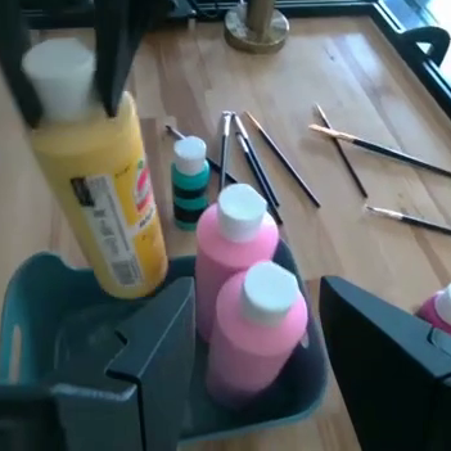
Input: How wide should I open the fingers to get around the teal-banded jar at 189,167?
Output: Close to 31 millimeters.
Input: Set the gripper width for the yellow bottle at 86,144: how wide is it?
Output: Around 44 millimeters, I'd say.
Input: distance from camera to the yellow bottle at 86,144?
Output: Maybe 171 millimeters.
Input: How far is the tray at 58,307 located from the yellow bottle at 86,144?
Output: They're about 208 millimeters apart.
